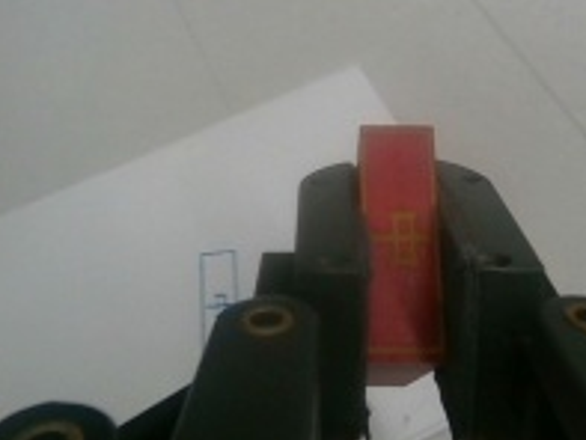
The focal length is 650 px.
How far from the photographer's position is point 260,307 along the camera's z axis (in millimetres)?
75

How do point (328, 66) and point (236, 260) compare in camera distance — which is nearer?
point (236, 260)

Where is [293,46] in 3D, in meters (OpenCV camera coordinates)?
(0.000, -0.058, 0.212)

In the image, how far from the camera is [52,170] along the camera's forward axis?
0.655 ft

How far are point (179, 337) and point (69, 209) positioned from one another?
0.053 metres

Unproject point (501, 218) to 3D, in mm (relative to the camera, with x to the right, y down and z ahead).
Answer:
(29, 0, 87)

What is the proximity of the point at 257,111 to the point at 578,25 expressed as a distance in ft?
0.360

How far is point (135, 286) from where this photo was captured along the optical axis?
179 mm

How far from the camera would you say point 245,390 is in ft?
0.203

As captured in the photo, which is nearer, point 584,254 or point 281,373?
point 281,373

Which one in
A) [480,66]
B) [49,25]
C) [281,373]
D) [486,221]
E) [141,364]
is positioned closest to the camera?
[281,373]

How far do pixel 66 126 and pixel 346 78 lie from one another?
0.294ft

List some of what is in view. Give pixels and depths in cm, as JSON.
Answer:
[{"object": "small red block", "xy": [403, 257], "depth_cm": 9.1}]

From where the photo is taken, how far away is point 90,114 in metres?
0.208

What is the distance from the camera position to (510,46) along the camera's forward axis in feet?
0.667

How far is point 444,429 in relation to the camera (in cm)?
15.5

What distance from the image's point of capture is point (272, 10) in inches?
8.67
